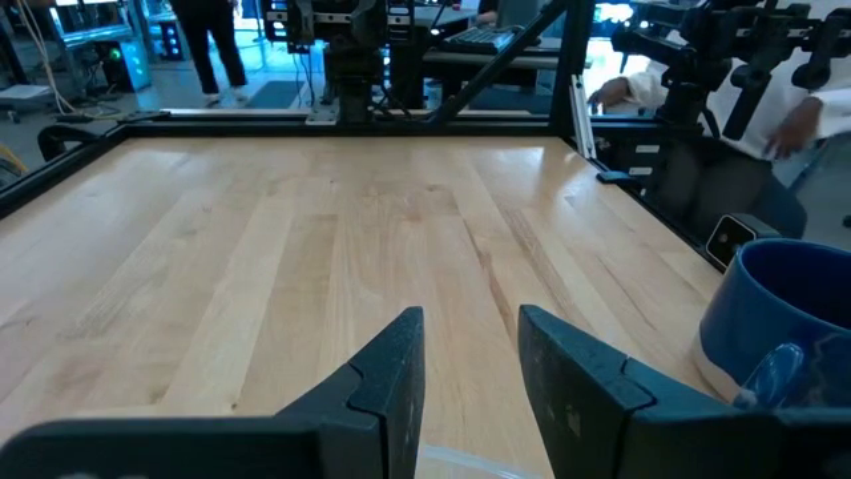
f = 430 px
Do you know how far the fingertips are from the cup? 8.9 in
